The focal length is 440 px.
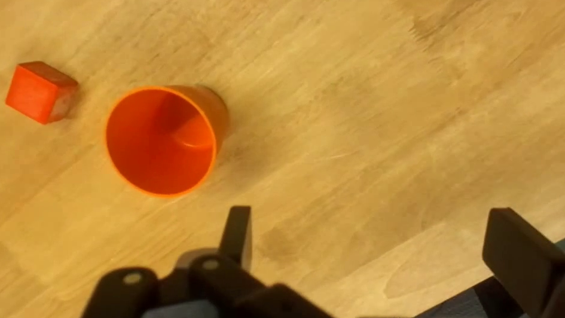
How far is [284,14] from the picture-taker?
34.2 cm

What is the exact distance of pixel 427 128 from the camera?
0.355 meters

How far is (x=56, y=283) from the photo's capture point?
0.443 metres

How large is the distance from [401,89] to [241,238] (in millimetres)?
254

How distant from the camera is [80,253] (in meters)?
0.429

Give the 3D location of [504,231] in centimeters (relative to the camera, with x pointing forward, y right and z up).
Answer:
(14.6, 7.4, -2.4)

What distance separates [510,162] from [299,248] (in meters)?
0.191

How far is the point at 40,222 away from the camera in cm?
42.3

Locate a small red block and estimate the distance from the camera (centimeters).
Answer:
[33,97], 35.2 centimeters

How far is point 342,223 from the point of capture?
387 mm

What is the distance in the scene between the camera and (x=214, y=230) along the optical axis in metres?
0.404

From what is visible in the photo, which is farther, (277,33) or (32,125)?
(32,125)

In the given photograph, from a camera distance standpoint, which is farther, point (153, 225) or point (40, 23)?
point (153, 225)

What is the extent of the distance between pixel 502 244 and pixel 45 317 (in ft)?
1.538

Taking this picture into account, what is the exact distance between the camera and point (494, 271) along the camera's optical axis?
0.153 meters

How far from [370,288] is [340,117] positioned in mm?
163

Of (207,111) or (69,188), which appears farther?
(69,188)

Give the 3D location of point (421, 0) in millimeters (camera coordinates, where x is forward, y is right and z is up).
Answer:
(328, 102, 117)
